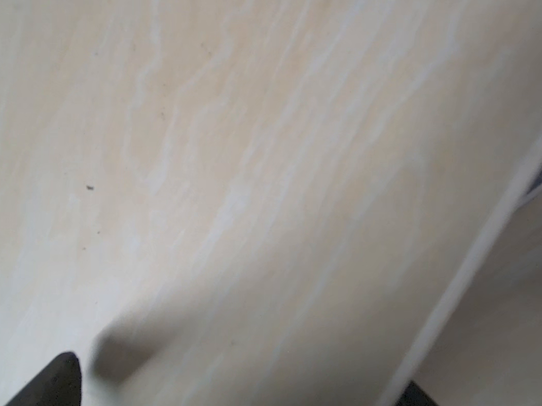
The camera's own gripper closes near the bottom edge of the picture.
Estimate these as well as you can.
TCP lateral offset to the board seen at (164, 124) = Left: 17 mm.
jaw tips to the board seen at (164, 124) forward along the gripper's pointing direction = 30 mm.
vertical aim offset for the board seen at (164, 124), gripper frame = Up: 59 mm.
